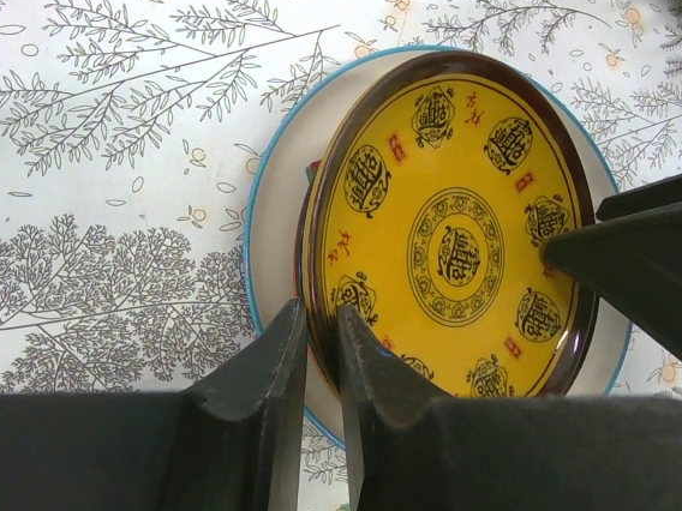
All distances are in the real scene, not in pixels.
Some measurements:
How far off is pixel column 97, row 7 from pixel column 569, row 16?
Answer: 27.6 centimetres
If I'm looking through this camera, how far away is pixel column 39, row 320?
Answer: 18.5 centimetres
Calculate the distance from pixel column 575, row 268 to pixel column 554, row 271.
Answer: 1.3 centimetres
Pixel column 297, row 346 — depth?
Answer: 10.7 centimetres
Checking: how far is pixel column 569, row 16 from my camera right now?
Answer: 30.3 centimetres
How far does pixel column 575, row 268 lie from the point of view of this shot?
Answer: 19.7 centimetres
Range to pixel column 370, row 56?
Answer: 21.5 centimetres
